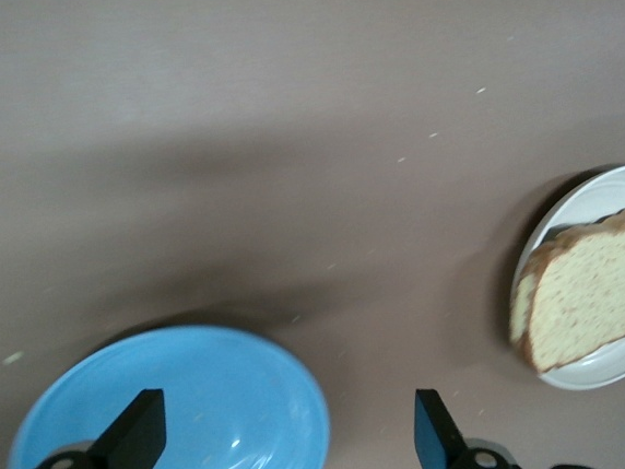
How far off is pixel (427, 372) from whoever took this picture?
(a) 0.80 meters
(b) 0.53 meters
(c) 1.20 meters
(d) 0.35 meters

(d)

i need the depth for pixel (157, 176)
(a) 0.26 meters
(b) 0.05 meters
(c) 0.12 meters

(a)

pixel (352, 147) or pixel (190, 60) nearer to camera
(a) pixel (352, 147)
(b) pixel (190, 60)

(b)

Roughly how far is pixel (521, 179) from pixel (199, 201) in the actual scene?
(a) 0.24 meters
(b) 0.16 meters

(a)

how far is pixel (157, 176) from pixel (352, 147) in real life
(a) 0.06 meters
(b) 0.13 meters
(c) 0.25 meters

(b)

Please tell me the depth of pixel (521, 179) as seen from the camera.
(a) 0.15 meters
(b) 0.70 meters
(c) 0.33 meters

(c)

